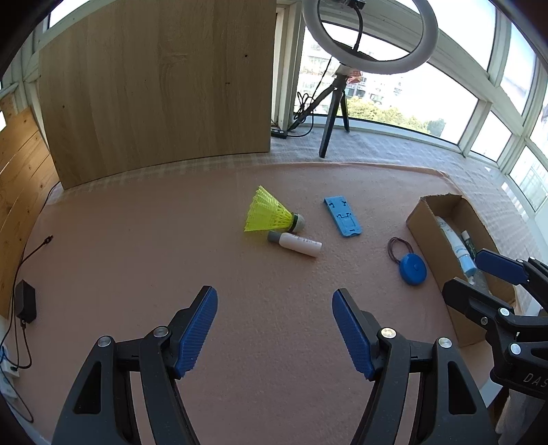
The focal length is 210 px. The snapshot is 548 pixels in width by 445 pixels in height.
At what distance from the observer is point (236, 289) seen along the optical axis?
245mm

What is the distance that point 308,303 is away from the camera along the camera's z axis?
0.788 feet

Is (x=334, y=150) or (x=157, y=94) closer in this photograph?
(x=157, y=94)

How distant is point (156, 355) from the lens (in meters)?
0.06

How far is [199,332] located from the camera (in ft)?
0.28

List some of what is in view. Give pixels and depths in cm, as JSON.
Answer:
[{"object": "small white bottle", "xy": [296, 244], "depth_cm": 27.0}, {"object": "round blue tape measure", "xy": [413, 268], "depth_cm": 26.0}, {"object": "tripod", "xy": [339, 84], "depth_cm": 36.3}, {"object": "cardboard box", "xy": [420, 218], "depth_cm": 29.0}, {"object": "pink blanket", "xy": [137, 245], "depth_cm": 26.6}, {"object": "yellow shuttlecock", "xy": [269, 216], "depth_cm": 26.5}]

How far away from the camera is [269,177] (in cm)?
37.0

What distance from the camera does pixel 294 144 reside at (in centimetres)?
45.2

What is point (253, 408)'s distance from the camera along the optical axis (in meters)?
0.16

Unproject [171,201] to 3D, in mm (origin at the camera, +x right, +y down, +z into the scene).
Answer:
(-175, -54, 322)

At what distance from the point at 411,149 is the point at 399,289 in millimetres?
522

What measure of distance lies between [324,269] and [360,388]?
0.529ft

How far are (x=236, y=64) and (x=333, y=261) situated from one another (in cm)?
37.2

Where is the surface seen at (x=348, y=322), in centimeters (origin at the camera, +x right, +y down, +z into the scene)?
(3.6, 4.3, 9.2)

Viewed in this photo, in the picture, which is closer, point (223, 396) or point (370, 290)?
point (223, 396)

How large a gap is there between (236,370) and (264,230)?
0.618 ft

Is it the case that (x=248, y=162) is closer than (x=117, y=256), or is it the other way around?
(x=117, y=256)

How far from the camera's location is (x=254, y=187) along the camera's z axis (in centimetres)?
35.2
